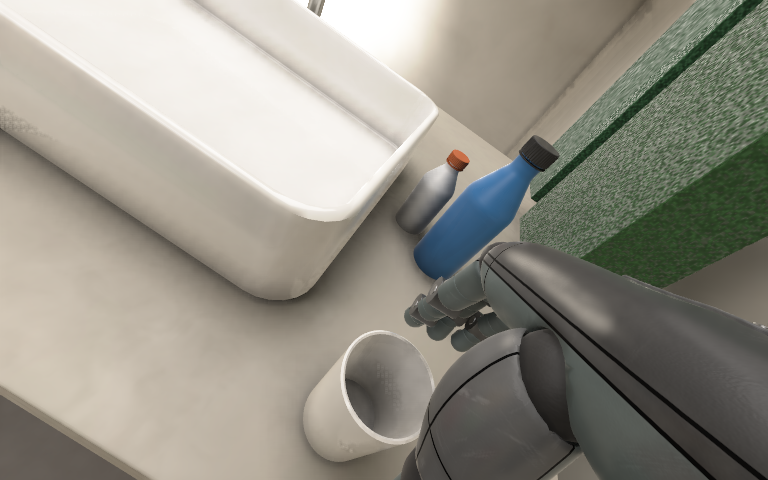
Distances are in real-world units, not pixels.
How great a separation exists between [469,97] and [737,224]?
2017 mm

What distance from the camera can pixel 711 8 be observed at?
1.494 ft

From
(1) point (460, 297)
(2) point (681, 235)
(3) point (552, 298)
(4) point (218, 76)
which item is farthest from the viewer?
(4) point (218, 76)

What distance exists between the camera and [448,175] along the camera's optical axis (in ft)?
1.40

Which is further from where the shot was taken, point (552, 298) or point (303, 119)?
point (303, 119)

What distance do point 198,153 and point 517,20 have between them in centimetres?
215.0

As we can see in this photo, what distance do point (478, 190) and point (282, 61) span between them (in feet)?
1.58

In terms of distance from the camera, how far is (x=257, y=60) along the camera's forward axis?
57.8cm

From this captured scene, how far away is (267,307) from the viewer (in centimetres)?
30.7

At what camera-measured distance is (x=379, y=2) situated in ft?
6.40

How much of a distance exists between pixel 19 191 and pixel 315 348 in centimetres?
28.8

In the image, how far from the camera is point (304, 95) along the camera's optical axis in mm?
579

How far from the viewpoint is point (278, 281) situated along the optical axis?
286 millimetres

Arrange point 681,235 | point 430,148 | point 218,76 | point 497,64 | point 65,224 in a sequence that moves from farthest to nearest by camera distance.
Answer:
point 497,64, point 430,148, point 218,76, point 681,235, point 65,224

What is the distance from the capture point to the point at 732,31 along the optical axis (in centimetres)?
38.0

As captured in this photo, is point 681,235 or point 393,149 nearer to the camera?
point 681,235

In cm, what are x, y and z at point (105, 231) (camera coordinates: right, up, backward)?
(-25.0, 0.8, -28.0)

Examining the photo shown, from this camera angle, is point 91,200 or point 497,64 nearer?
point 91,200

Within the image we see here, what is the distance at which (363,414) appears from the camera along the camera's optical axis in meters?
0.28

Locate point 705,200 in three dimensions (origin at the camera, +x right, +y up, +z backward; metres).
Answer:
(0.306, 0.038, -0.297)

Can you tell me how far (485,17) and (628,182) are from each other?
1.91 metres

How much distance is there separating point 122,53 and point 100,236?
29.6cm

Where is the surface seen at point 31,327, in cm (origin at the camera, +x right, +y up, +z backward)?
(-24.5, -6.1, -21.7)
